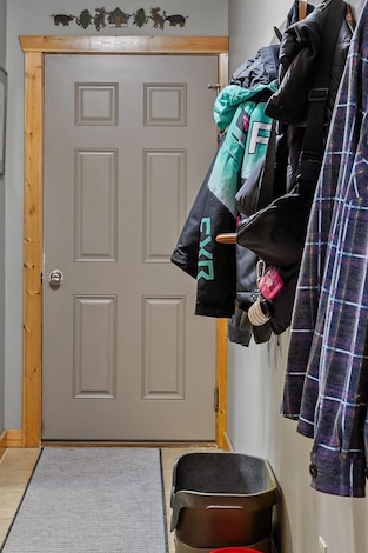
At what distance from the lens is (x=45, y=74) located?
4.48m

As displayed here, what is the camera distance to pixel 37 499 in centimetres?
380

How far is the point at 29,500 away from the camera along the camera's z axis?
149 inches

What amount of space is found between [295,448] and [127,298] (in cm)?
204

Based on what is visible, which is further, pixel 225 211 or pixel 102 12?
pixel 102 12

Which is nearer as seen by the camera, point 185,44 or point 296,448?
point 296,448

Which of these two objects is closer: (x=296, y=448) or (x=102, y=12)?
(x=296, y=448)

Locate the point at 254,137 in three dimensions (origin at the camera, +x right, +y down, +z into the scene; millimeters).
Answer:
(191, -379, 2417)

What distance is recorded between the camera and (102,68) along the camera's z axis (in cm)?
450

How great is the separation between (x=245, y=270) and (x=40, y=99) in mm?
2280

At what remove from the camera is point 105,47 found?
4.45 metres

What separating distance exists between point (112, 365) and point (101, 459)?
19.1 inches

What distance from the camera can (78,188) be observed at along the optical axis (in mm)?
4553

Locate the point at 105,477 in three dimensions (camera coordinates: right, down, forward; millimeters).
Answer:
(-358, 899, 4122)

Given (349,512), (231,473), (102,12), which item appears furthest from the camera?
(102,12)

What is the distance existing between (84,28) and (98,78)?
0.85ft

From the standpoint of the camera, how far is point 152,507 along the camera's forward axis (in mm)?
3745

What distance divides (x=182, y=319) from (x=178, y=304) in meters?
0.08

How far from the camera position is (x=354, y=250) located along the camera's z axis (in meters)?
1.48

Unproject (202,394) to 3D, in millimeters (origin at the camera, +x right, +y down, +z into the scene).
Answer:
(93, 599, 4665)

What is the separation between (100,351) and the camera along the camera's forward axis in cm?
462

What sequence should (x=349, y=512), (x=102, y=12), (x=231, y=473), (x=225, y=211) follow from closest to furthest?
(x=349, y=512) → (x=225, y=211) → (x=231, y=473) → (x=102, y=12)

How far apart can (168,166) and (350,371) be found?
3.22 m
